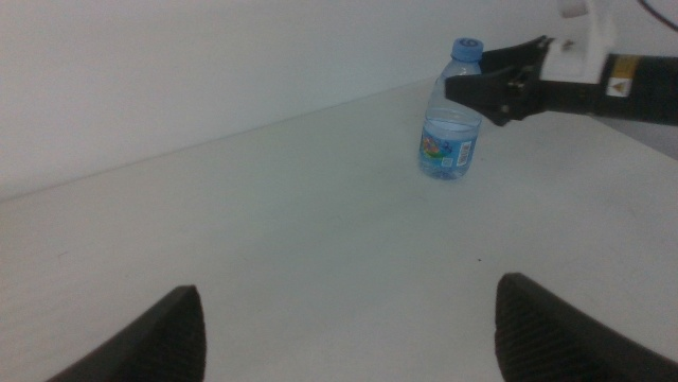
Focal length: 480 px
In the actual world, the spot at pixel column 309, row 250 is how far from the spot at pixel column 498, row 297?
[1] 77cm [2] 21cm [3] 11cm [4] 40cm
4

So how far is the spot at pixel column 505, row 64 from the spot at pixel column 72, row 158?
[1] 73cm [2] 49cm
2

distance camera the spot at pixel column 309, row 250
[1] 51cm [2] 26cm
1

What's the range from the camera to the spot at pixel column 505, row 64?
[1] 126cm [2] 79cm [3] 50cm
3

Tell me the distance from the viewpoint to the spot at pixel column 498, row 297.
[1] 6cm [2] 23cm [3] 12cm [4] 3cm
3

